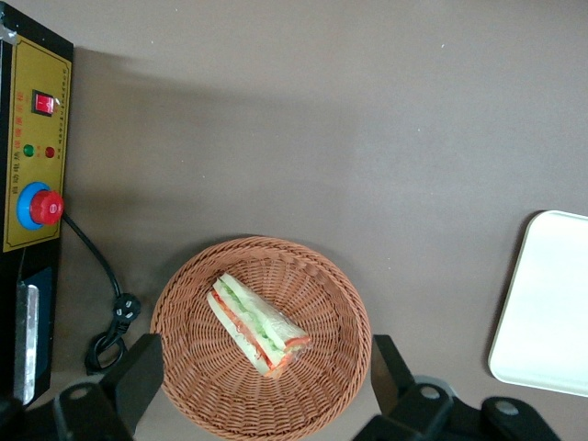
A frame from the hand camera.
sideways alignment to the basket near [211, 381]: Left 11.1 cm
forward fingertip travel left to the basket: 32.6 cm
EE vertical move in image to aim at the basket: Down
